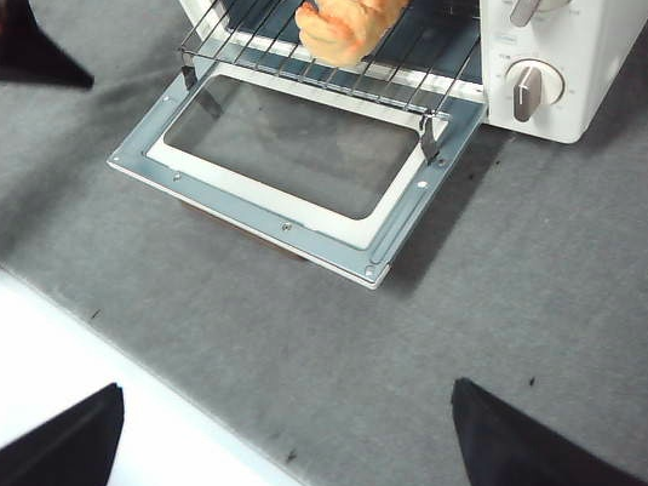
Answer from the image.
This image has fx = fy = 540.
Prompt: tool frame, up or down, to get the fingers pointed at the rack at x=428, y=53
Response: It's up in the gripper's frame.

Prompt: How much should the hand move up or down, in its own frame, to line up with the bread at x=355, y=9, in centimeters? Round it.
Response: Go 10 cm up.

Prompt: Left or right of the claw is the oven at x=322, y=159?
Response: Easy: right.

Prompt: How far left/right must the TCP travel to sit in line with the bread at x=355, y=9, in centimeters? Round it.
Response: It comes to 5 cm to the right.

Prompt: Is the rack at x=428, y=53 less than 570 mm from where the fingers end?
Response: yep

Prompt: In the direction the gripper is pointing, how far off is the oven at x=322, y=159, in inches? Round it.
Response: The oven at x=322, y=159: 15 in.

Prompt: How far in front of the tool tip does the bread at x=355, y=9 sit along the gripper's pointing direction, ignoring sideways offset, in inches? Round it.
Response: It's 12 in.

